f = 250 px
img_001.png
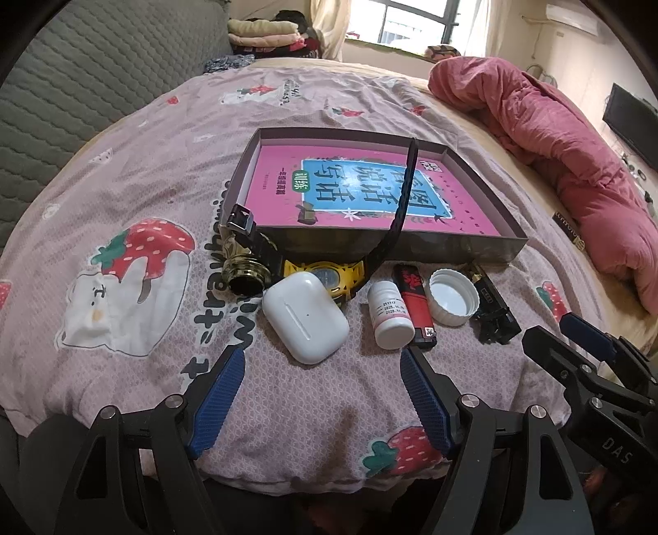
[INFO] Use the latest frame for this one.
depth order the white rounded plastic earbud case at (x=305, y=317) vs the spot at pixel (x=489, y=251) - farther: The spot at pixel (x=489, y=251)
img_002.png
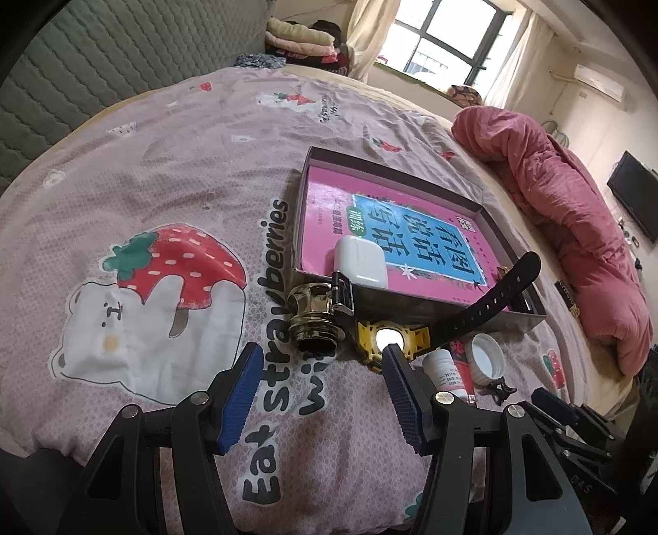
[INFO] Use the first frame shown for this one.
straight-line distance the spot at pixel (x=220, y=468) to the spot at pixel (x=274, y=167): 12.2 inches
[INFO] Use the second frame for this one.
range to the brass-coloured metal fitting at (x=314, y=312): 6.0 inches
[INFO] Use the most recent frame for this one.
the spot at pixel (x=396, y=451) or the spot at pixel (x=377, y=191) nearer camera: The spot at pixel (x=396, y=451)
